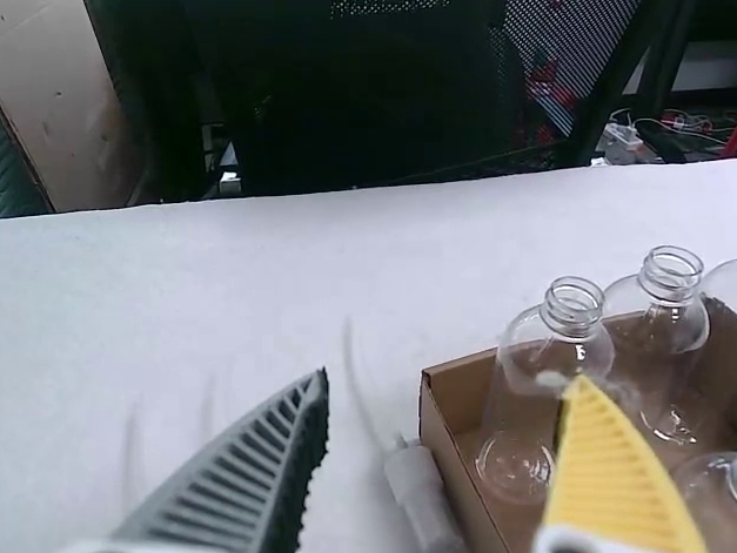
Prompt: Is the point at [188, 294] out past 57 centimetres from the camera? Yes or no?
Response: no

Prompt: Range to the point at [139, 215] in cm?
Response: 43.0

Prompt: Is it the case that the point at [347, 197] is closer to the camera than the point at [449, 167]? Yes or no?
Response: yes

